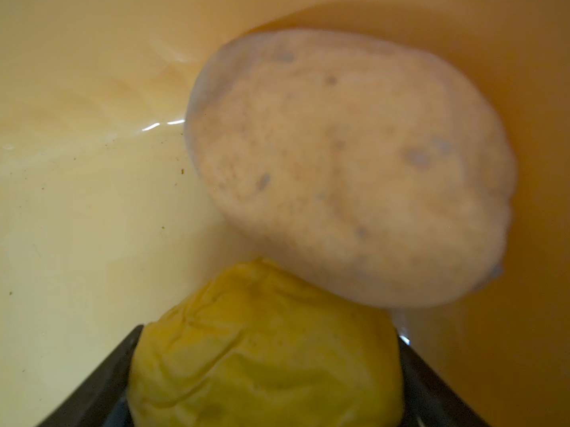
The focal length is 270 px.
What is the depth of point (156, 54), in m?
0.093
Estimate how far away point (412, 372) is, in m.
0.064
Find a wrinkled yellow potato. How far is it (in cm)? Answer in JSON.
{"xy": [267, 365], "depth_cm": 6.0}
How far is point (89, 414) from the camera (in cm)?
5.4
